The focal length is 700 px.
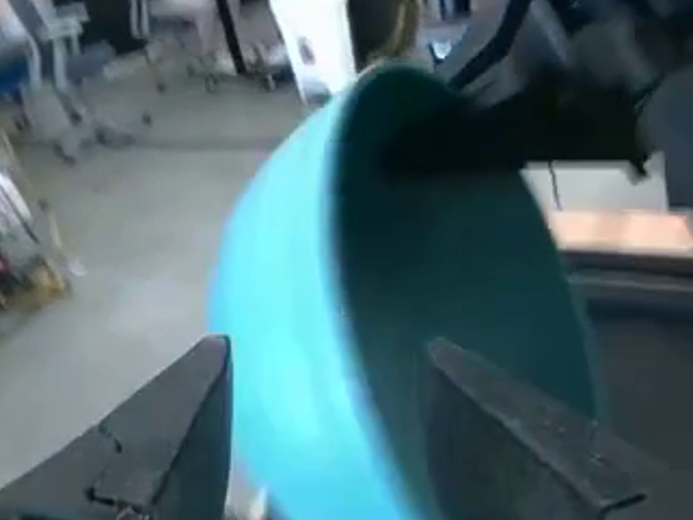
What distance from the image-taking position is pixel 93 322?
2.471m

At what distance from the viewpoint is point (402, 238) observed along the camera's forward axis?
9.82 inches

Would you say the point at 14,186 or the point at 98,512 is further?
the point at 14,186

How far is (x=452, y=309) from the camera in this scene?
10.06 inches

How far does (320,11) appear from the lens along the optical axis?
378.7cm

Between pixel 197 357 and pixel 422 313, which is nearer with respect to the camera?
pixel 197 357

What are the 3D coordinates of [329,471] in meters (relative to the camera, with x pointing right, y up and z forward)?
(-0.004, -0.044, 0.148)

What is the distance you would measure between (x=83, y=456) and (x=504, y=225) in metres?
0.213

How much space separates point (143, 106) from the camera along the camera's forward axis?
475.1 centimetres

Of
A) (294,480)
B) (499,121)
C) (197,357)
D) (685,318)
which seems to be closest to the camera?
(197,357)

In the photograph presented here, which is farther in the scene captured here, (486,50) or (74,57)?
(74,57)

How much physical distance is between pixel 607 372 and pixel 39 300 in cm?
255.2

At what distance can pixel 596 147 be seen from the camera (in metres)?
0.218

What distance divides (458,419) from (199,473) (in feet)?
0.107

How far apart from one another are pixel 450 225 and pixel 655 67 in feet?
0.297

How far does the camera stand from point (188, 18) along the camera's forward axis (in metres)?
4.527

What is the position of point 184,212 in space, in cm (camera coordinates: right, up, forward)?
(-74.6, 21.8, 314.7)

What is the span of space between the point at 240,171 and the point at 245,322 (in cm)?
333.5

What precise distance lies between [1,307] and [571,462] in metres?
2.974

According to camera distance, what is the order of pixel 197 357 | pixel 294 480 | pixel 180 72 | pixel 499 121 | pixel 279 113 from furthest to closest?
pixel 180 72, pixel 279 113, pixel 499 121, pixel 294 480, pixel 197 357

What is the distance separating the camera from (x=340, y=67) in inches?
154.39

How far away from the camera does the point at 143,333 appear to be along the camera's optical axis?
7.719 feet

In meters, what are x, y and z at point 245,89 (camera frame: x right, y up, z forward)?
(-0.688, 1.147, 4.635)
